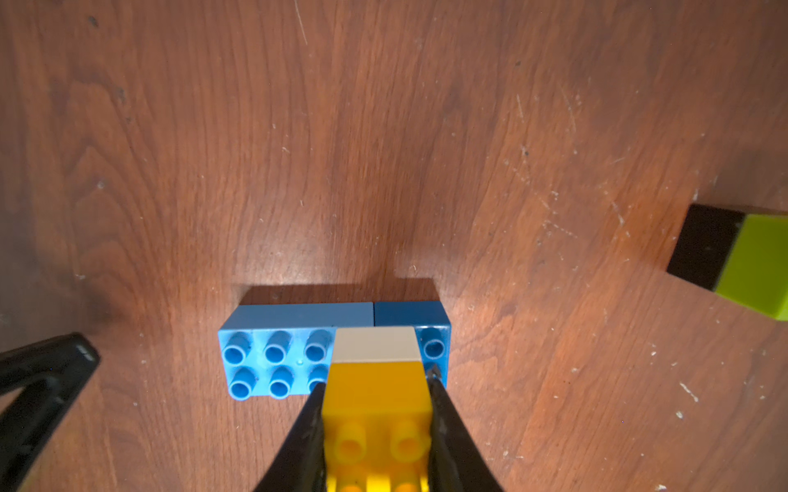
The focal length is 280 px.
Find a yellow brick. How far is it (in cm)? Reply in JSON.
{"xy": [374, 400], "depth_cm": 7.5}
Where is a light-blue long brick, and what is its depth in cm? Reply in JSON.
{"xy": [273, 353], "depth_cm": 10.5}
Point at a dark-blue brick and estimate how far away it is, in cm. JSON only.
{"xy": [409, 312], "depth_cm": 11.7}
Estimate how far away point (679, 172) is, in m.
0.12
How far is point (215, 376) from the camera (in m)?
0.13
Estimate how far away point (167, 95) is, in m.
0.09
